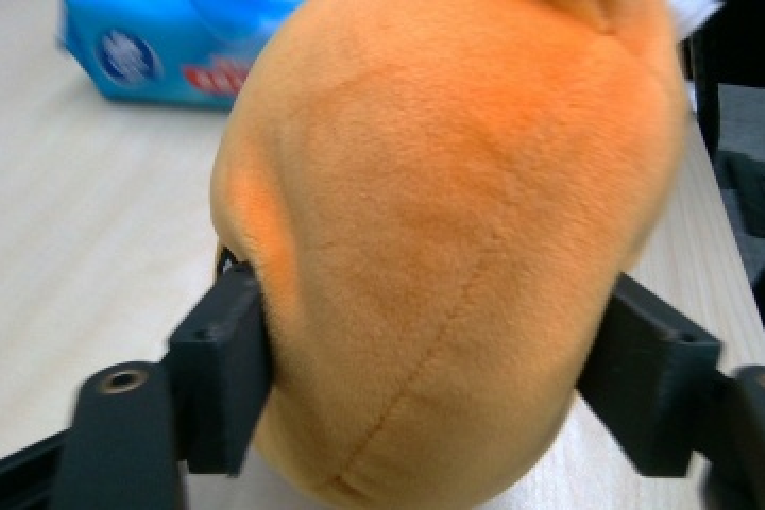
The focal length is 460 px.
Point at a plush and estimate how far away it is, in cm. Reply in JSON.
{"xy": [451, 149], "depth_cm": 6.7}
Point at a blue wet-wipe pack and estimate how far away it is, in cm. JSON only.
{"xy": [160, 49], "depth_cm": 23.6}
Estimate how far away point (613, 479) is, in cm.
14.7
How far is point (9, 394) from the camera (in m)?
0.161
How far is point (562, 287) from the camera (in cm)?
6.8
